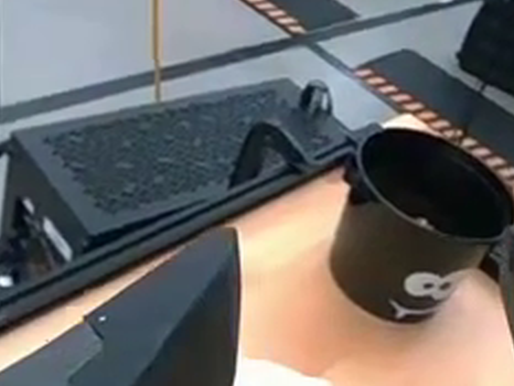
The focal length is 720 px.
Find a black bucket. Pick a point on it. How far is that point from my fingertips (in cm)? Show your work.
Where the fingertips would meet: at (367, 271), depth: about 11.0 cm
Black bucket: at (440, 181), depth: about 67.6 cm
Forward = object depth - fingertip depth = 67.6 - 11.0 = 56.6 cm
Right of the fingertips: about 12.1 cm
Down from the fingertips: about 1.5 cm
Total distance = sqrt(forward^2 + right^2 + down^2) = sqrt(56.6^2 + 12.1^2 + 1.5^2) = 57.9 cm
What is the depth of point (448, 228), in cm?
67.2
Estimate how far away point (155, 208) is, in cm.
104.3
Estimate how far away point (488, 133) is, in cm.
286.3
